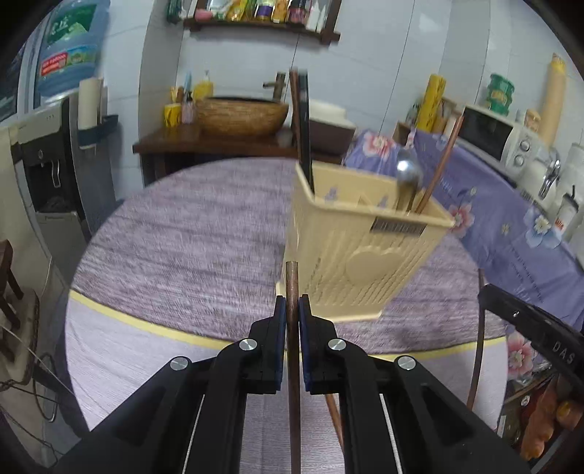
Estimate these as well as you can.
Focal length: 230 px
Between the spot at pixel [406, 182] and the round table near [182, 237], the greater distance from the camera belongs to the round table near [182, 237].
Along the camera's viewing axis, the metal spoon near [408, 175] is 19.9 cm out.
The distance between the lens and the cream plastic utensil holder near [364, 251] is 16.8 cm.
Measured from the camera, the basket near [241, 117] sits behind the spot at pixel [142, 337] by 47.9 cm.
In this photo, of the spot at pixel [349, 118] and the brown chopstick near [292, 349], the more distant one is the spot at pixel [349, 118].
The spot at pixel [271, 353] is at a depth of 7.6 cm.
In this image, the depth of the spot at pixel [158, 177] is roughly 73.0 cm.
